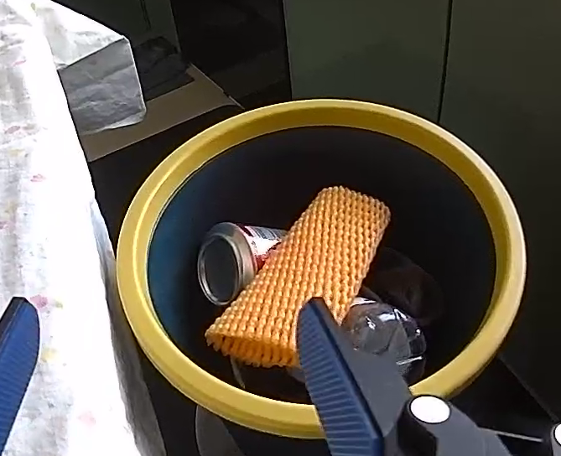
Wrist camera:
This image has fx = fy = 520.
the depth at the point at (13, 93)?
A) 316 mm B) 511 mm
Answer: A)
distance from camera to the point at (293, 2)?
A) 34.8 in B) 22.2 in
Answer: A)
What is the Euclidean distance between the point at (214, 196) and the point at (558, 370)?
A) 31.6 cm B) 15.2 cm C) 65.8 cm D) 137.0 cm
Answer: C)
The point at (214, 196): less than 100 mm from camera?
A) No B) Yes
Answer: A)
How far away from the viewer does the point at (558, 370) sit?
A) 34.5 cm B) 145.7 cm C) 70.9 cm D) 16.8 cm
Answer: C)
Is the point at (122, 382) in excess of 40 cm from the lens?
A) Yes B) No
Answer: B)
